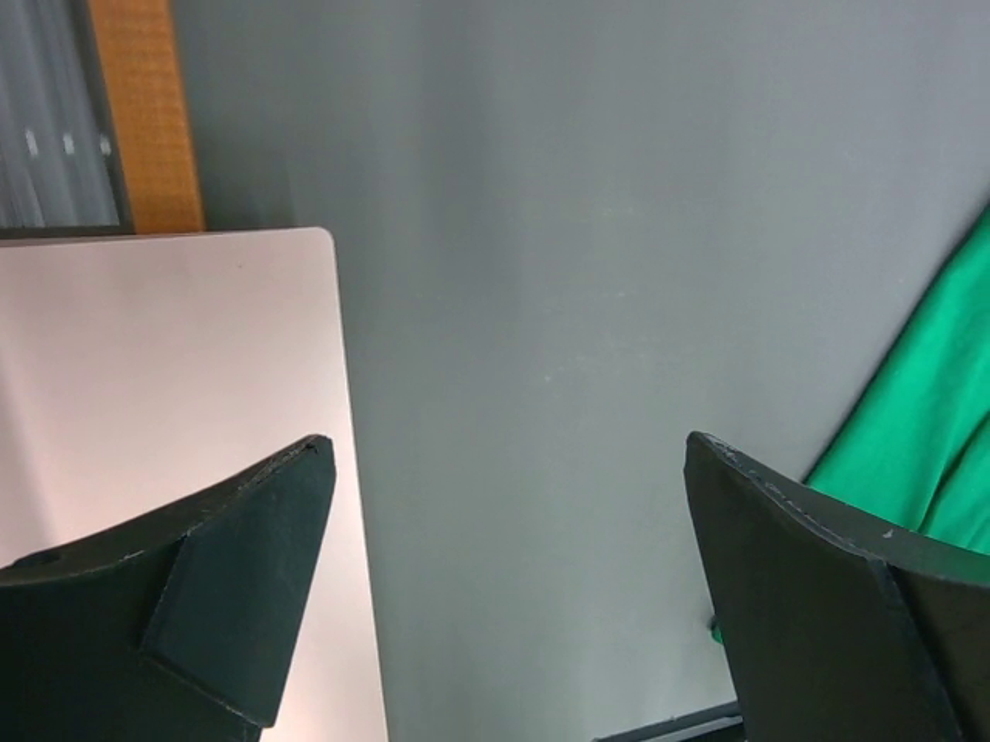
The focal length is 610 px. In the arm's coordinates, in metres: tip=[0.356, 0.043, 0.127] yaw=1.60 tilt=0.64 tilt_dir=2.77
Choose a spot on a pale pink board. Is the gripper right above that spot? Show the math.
Pale pink board: at (155, 387)
Where the gripper would land: (436, 344)
Gap right in the picture ≈ -0.099 m
Gap up in the picture ≈ 0.000 m
Picture right, in the arm's axes = (cos(yaw), sin(yaw)) = (cos(1.60), sin(1.60)) = (-0.029, 1.000)
Picture up, in the arm's axes = (-sin(yaw), cos(yaw)) = (-1.000, -0.029)
Move = gap right · picture right + gap up · picture up = -0.099 · (-0.029, 1.000) + 0.000 · (-1.000, -0.029) = (0.003, -0.099) m
Target = tip + move = (0.356, 0.043) + (0.003, -0.099) = (0.359, -0.056) m
Length of the move = √(0.003² + (-0.099)²) = 0.099 m
Lined up (within 0.02 m)? 0.099 ≥ 0.02, so no
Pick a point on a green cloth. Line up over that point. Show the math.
Green cloth: at (928, 418)
Where the gripper would land: (436, 344)
Gap right in the picture ≈ 0.274 m
Gap up in the picture ≈ -0.062 m
Picture right, in the arm's axes = (cos(yaw), sin(yaw)) = (cos(1.60), sin(1.60)) = (-0.029, 1.000)
Picture up, in the arm's axes = (-sin(yaw), cos(yaw)) = (-1.000, -0.029)
Move = gap right · picture right + gap up · picture up = 0.274 · (-0.029, 1.000) + (-0.062) · (-1.000, -0.029) = (0.054, 0.276) m
Target = tip + move = (0.356, 0.043) + (0.054, 0.276) = (0.410, 0.319) m
Length of the move = √(0.054² + 0.276²) = 0.281 m
Lined up to begin with (within 0.02 m)? 0.281 ≥ 0.02, so no
